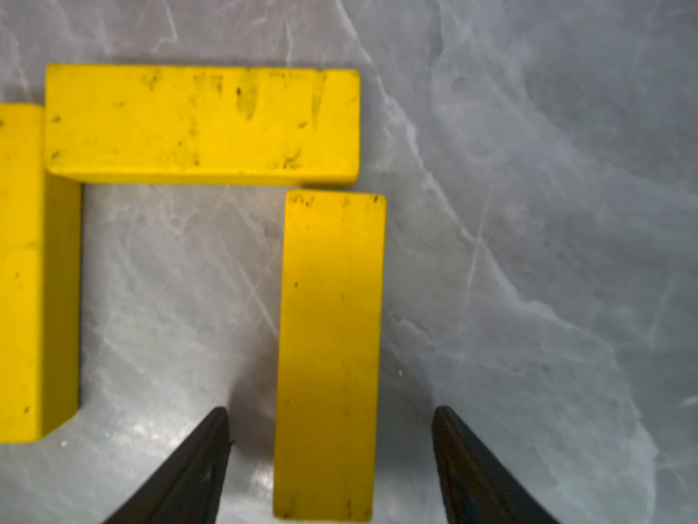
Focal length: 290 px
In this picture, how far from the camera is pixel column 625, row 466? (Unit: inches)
Looks like 4.4 in.
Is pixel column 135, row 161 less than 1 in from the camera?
no
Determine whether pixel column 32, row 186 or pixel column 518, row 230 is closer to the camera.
Looks like pixel column 32, row 186.
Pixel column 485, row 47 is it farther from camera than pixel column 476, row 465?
yes
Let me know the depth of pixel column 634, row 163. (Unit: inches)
Roughly 4.3 in from the viewpoint.
